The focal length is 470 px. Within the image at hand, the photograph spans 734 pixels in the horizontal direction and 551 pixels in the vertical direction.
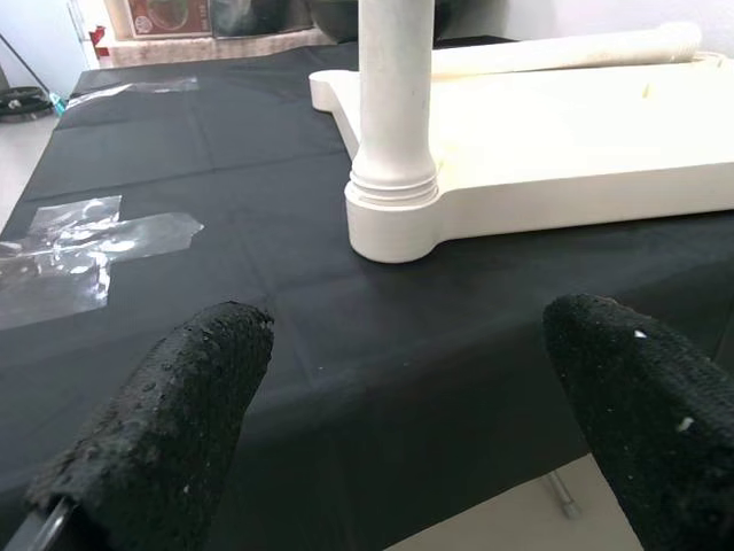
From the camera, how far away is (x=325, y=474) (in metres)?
0.177

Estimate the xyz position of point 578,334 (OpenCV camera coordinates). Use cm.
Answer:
(3.9, 1.1, 8.6)

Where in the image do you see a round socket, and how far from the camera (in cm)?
[397, 224], 22.2 cm

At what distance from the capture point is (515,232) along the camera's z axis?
251 mm

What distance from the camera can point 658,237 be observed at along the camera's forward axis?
0.246m

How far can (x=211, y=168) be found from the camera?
348 mm

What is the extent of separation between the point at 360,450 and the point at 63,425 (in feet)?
0.343

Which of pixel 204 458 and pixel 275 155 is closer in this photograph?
pixel 204 458

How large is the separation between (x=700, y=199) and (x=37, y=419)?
0.322 m

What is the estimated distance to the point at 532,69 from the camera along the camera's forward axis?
0.453 meters

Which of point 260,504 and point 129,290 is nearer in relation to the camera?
point 260,504

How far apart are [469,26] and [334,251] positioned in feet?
2.611

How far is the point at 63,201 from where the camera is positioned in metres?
0.306

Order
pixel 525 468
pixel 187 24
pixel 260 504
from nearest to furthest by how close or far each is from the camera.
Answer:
pixel 260 504
pixel 525 468
pixel 187 24

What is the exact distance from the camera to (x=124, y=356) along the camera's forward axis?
186mm

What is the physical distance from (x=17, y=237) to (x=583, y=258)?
0.312 metres

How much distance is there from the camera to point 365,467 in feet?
0.599

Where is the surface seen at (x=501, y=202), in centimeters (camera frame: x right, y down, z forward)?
(6.8, -3.8, 23.9)
